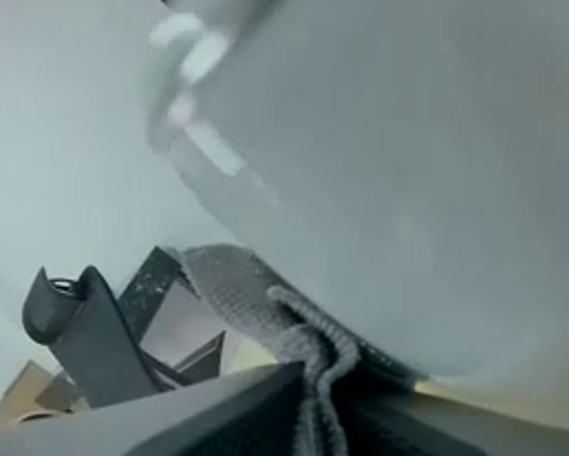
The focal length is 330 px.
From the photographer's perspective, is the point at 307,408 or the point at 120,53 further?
the point at 120,53

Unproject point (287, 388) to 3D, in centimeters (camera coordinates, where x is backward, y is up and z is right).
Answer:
(-9.1, -4.6, 0.0)

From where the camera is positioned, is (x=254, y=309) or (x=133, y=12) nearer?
(x=254, y=309)

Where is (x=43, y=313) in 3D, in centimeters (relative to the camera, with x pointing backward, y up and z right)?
(-90.4, -27.4, -74.5)

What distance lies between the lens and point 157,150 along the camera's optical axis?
3.829 ft

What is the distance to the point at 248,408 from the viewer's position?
0.252 ft

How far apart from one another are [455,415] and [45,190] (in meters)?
1.66

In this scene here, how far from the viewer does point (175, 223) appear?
131.9 centimetres

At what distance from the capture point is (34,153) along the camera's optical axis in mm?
1210

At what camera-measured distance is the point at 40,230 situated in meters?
1.41

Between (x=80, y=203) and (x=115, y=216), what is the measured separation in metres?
0.17

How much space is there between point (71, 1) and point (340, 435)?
140.2 centimetres

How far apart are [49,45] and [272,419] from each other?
4.730 feet

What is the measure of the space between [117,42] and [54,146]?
1.705 ft

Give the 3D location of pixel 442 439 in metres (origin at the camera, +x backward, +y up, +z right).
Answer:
(-0.062, -0.048, 0.034)

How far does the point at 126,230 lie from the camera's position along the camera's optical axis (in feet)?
4.46

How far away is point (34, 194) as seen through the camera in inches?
51.72

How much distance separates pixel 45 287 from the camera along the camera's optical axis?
859 millimetres

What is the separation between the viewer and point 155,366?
108.6 cm

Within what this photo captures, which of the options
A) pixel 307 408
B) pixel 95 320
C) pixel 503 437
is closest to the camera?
pixel 503 437

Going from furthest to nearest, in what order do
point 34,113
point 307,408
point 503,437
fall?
point 34,113 > point 307,408 > point 503,437

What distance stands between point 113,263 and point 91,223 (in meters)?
0.21

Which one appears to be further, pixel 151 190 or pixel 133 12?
pixel 151 190
